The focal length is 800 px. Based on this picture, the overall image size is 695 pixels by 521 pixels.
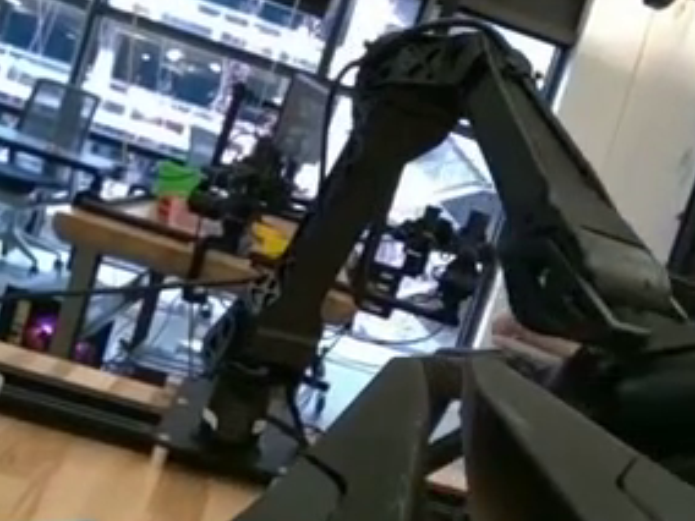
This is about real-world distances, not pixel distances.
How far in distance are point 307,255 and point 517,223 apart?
27.4 centimetres

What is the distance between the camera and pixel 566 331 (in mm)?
359

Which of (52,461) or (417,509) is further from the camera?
(52,461)

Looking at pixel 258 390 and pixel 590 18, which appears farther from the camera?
pixel 590 18

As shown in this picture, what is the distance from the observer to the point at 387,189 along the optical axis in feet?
2.045

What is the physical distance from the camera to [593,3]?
4.368 m

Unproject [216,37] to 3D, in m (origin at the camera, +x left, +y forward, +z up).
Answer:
(0.731, 4.468, 1.247)

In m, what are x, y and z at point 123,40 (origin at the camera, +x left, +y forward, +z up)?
(1.244, 4.454, 1.226)

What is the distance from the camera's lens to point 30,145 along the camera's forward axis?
4390 millimetres

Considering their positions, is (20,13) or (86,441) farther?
(20,13)

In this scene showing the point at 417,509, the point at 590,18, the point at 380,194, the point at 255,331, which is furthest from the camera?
the point at 590,18

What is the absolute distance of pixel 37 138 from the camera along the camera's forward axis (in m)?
4.467

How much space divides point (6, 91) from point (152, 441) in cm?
426.1

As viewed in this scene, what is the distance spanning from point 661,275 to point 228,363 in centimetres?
41.5

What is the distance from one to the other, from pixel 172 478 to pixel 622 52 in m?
4.241

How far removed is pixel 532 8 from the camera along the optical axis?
4.564m

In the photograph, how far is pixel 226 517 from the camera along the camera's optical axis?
2.084 ft

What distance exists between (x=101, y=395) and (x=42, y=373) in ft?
0.244

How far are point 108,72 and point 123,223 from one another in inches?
106.60

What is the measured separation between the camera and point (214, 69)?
4483mm

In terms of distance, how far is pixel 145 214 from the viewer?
7.394ft

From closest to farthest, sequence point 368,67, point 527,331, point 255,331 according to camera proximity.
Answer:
point 527,331 < point 368,67 < point 255,331

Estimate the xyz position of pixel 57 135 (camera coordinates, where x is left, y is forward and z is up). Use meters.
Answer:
(1.616, 4.483, 0.696)
